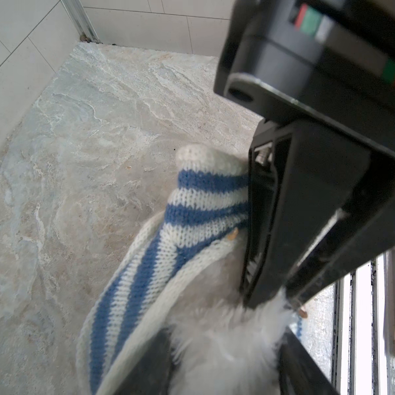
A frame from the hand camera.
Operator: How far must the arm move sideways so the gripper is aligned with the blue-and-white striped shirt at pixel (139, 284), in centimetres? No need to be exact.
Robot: It's 3 cm left.
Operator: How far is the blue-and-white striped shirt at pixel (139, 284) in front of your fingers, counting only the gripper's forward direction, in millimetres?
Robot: Estimated 8 mm.
